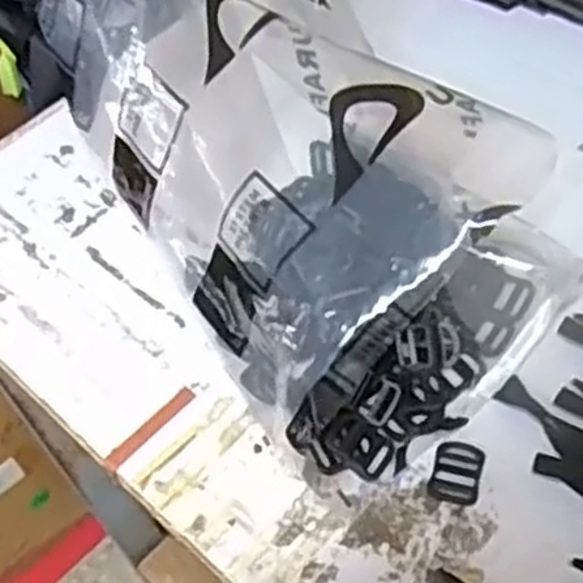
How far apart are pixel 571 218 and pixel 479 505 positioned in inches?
7.92

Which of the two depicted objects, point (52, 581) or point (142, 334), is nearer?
point (142, 334)

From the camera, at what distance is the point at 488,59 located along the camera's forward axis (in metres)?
0.667

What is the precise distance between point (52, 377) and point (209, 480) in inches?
4.81

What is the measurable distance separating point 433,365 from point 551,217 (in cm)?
13.5

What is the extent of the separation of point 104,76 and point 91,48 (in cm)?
1.6

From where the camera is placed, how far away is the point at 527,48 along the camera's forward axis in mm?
675

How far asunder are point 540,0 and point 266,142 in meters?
0.256

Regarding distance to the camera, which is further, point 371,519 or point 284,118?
point 284,118

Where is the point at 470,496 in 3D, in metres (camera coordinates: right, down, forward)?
(0.094, 0.108, 0.482)

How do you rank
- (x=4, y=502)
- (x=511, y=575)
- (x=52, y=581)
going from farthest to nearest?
(x=52, y=581), (x=4, y=502), (x=511, y=575)

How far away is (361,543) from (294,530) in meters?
0.036

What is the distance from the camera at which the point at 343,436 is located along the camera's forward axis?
500 millimetres

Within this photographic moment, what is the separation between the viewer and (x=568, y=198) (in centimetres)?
58.2

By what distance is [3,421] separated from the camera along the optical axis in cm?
103.3

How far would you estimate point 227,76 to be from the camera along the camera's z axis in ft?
1.912

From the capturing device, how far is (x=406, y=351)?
0.524 metres

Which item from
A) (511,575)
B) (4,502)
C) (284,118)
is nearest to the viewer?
(511,575)

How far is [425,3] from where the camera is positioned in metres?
0.707

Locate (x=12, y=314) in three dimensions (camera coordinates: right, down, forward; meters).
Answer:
(-0.176, 0.015, 0.591)

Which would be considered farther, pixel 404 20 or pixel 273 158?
pixel 404 20

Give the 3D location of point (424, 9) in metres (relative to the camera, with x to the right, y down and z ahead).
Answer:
(0.103, -0.218, 0.702)

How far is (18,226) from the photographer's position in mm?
633
